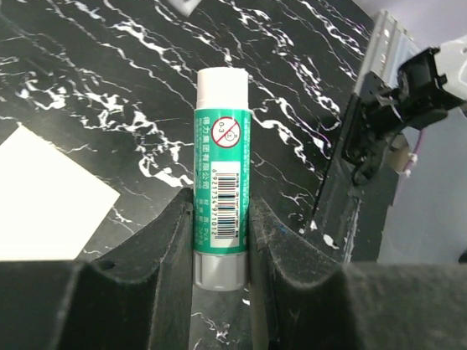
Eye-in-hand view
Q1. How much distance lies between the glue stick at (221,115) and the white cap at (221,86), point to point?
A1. 9 mm

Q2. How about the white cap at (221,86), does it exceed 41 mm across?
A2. No

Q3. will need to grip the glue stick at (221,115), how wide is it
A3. 18 mm

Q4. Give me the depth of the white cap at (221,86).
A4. 117 mm

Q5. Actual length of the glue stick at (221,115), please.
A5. 73 mm

